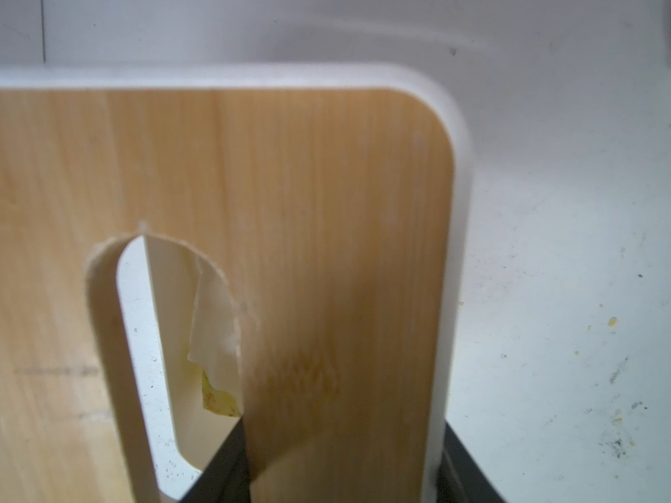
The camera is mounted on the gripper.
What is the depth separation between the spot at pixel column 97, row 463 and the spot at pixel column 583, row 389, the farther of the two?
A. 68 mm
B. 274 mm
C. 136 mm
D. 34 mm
C
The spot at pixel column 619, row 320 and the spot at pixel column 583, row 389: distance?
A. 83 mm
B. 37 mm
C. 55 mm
C
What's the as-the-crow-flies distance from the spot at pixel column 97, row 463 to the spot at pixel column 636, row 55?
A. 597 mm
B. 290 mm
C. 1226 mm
B
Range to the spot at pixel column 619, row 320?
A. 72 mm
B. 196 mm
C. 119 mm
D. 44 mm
B
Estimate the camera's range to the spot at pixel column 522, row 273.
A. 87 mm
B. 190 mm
B
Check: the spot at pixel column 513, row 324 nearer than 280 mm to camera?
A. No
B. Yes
B
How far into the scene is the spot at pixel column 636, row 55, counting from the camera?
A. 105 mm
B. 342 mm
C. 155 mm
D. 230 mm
C
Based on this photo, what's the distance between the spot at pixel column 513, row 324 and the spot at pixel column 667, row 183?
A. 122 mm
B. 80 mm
A
